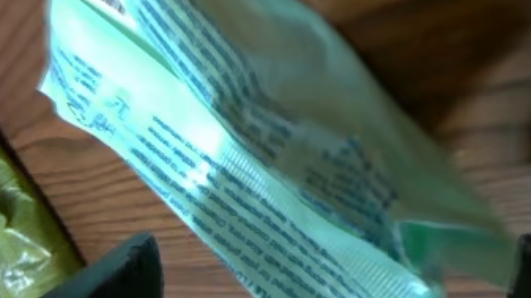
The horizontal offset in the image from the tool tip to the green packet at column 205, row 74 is 24 mm to the left.
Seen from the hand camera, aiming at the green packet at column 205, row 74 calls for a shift up.
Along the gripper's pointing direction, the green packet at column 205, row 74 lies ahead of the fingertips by 17 mm.
